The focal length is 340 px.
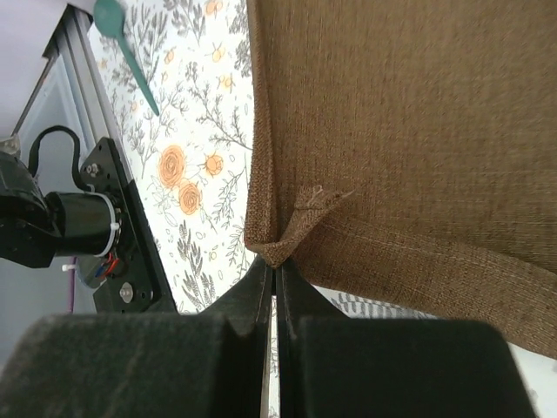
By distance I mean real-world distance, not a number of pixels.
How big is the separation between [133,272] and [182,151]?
12.7 centimetres

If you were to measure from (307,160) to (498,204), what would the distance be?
100mm

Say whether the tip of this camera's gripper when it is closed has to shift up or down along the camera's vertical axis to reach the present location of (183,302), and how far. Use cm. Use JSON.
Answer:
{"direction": "down", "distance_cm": 5.8}

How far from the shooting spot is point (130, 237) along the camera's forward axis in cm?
33.6

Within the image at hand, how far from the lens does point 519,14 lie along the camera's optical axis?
15.9 centimetres

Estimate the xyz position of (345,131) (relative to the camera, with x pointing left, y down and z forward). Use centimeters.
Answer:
(-3.8, -4.6, 19.6)

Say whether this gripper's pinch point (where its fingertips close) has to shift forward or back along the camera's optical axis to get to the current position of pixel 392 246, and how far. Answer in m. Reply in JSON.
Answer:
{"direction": "forward", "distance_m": 0.025}

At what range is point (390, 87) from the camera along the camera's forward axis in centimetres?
18.6

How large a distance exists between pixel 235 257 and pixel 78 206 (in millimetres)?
166

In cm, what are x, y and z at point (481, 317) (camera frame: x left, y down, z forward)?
(-9.1, 4.7, 15.2)

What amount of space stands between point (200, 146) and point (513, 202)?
22.7cm

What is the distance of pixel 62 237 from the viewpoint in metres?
0.30

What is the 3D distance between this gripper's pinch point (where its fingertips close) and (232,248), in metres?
0.12

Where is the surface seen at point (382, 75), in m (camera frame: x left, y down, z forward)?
(-0.058, -0.076, 0.189)

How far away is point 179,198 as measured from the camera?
30.4 cm

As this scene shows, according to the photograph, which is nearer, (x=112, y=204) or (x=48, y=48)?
(x=112, y=204)

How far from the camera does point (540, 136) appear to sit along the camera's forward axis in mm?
152

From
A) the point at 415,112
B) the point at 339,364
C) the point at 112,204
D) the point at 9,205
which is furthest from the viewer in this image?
the point at 112,204

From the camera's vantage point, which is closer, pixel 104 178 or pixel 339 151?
pixel 339 151

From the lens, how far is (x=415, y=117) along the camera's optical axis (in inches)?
7.03

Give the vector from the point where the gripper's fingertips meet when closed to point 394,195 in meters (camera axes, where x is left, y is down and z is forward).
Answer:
(-0.063, -0.028, 0.031)

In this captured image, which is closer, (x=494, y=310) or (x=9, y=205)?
(x=494, y=310)

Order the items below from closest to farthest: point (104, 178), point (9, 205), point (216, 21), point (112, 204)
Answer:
point (9, 205), point (216, 21), point (112, 204), point (104, 178)

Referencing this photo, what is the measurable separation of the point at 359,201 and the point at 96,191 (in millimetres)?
307

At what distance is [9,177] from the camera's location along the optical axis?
26.4 centimetres

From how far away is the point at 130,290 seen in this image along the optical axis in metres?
0.33

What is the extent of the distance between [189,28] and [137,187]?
0.522ft
